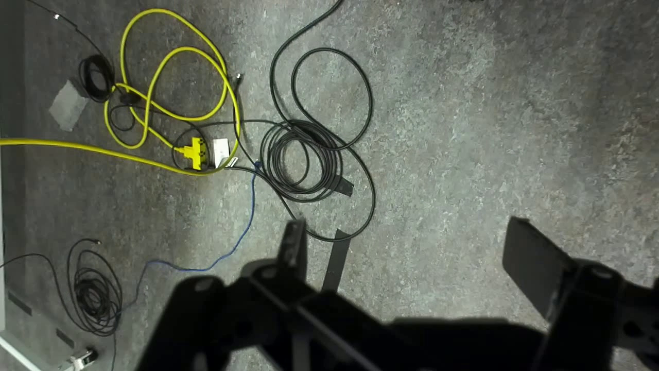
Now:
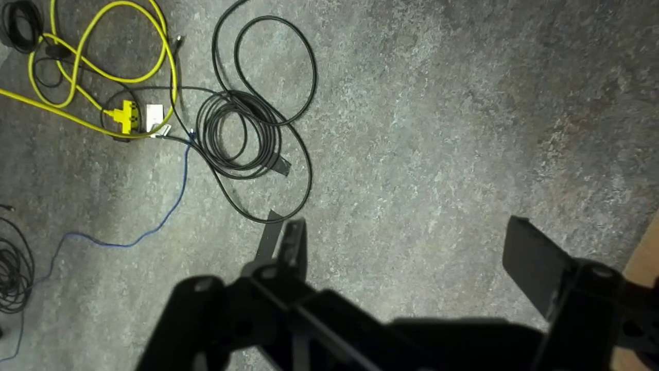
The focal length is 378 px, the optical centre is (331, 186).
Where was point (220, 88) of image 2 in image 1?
[280, 119]
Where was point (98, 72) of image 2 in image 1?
[166, 113]
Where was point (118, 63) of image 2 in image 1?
[183, 104]
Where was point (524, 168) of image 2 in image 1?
[593, 172]
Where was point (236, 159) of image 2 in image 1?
[300, 184]
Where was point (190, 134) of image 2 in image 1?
[255, 163]
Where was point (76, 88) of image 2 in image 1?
[148, 130]
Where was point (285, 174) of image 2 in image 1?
[349, 194]
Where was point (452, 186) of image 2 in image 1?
[518, 195]
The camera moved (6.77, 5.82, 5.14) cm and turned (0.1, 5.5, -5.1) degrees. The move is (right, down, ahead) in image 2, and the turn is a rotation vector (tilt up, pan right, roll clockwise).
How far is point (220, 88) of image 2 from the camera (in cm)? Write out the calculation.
Match in image 1: (280, 119)
Lens distortion: small
Corrected for the turn = (280, 119) rotated by (-0.1, -5.5, 5.1) degrees = (249, 113)
Parallax in x = 249 - 220 = 29 px
Pixels from centre = 249 - 331 = -82 px
Depth = (focal length * move right - pixels from centre * move ahead) / parallax = (378 * 6.77 - (-82) * 5.14) / 29 = (2559.06 - (-421.48)) / 29 = 2980.54 / 29 = 102.8 cm
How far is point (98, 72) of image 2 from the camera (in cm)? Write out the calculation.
Match in image 1: (166, 113)
Lens distortion: small
Corrected for the turn = (166, 113) rotated by (-0.1, -5.5, 5.1) degrees = (129, 93)
Parallax in x = 129 - 98 = 31 px
Pixels from centre = 129 - 331 = -202 px
Depth = (focal length * move right - pixels from centre * move ahead) / parallax = (378 * 6.77 - (-202) * 5.14) / 31 = (2559.06 - (-1038.28)) / 31 = 3597.34 / 31 = 116.0 cm
